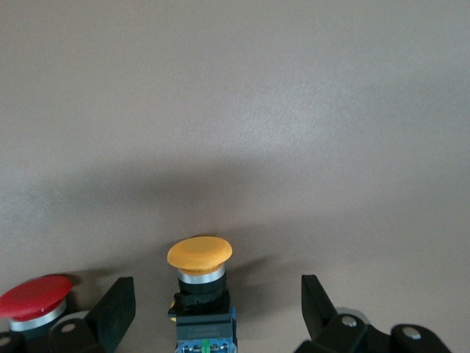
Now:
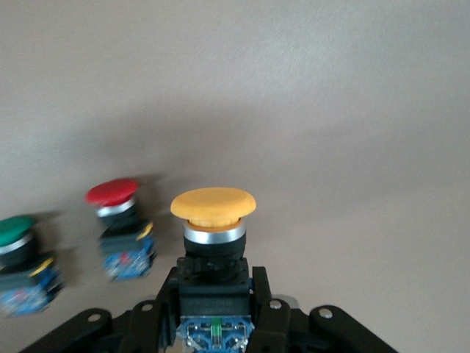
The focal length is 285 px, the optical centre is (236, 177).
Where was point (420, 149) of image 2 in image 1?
[433, 251]
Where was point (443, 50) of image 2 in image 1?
[449, 136]
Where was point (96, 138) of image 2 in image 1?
[30, 224]
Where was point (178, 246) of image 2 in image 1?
out of view
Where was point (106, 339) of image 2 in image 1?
on the gripper
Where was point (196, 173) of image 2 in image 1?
[151, 272]
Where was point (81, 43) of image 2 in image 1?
[25, 114]
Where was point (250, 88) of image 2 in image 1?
[221, 172]
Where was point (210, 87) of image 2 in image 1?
[172, 170]
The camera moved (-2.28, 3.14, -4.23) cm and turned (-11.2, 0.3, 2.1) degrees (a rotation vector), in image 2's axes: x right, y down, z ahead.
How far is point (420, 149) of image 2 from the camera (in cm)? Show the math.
In image 1: (433, 251)
Lens distortion: small
Without the rotation = (433, 251) rotated by (11.2, -0.3, -2.1) degrees = (427, 187)
Disparity in y = 187 - 149 = 38 px
Pixels from centre = 187 - 177 = 10 px
Depth = (focal length · move down - pixels from centre · move ahead) / disparity = (285 · 3.14 - 10 · (-4.23)) / 38 = (894.9 - (-42.3)) / 38 = 937.2 / 38 = 24.7 cm
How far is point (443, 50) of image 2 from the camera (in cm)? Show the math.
In image 1: (449, 136)
Lens distortion: small
Without the rotation = (449, 136) rotated by (11.2, -0.3, -2.1) degrees = (455, 69)
Disparity in y = 69 - 50 = 19 px
Pixels from centre = 69 - 177 = -108 px
Depth = (focal length · move down - pixels from centre · move ahead) / disparity = (285 · 3.14 - (-108) · (-4.23)) / 19 = (894.9 - 456.84) / 19 = 438.06 / 19 = 23.1 cm
